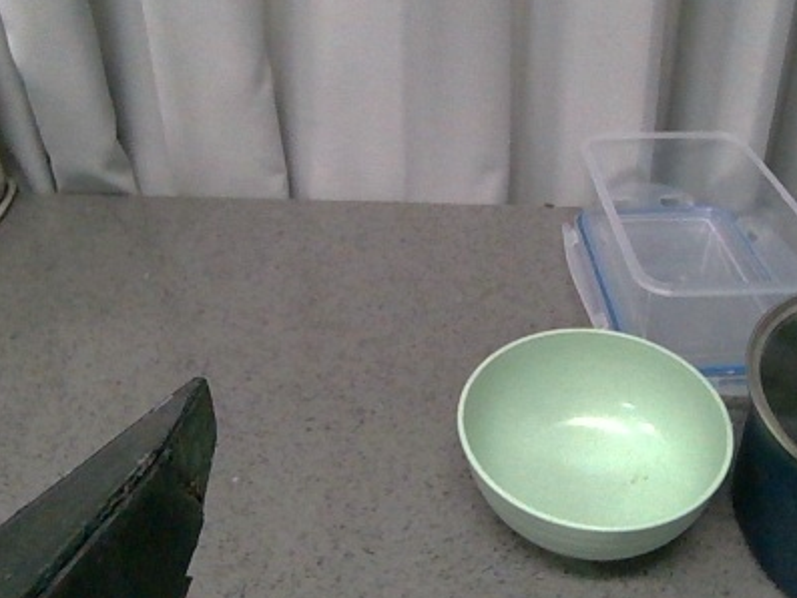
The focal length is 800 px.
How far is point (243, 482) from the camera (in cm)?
43.2
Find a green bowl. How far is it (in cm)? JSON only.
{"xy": [597, 438], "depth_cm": 44.1}
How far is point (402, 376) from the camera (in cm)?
50.4
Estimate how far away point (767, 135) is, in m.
0.675
